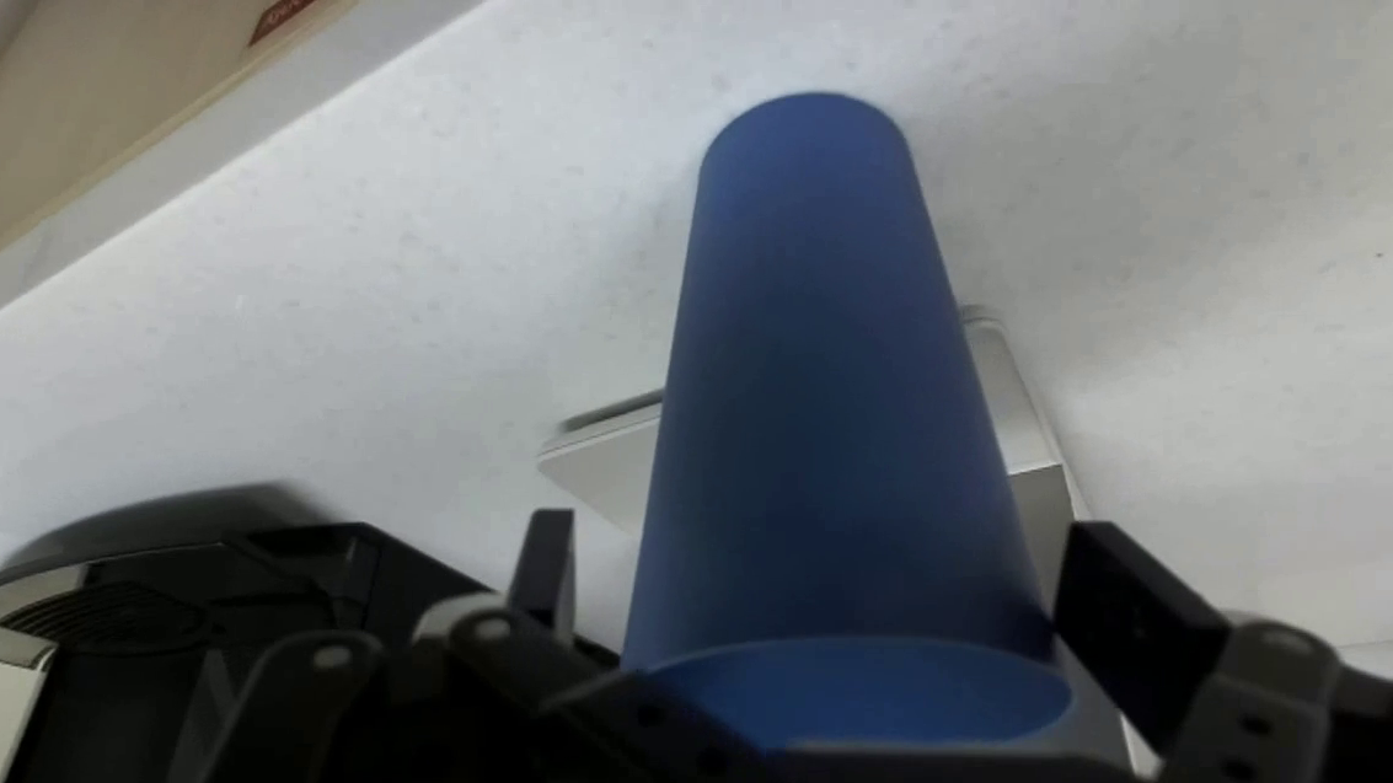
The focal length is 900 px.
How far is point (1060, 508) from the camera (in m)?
0.333
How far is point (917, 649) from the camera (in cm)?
13.9
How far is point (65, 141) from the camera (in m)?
0.441
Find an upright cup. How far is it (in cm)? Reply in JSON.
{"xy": [831, 406], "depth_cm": 16.5}
